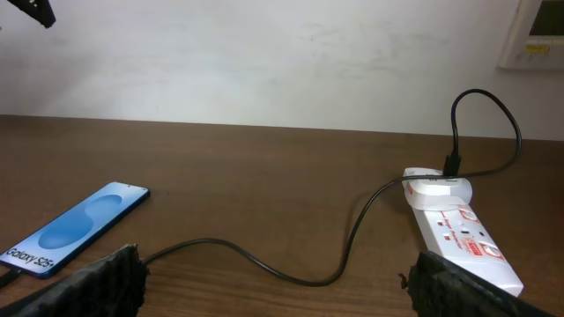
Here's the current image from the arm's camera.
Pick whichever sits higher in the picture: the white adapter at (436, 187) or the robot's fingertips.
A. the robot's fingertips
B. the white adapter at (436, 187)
B
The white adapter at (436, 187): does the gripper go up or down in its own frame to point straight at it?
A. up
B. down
B
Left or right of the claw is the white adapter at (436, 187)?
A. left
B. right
B
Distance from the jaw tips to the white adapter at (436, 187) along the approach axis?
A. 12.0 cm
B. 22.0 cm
B
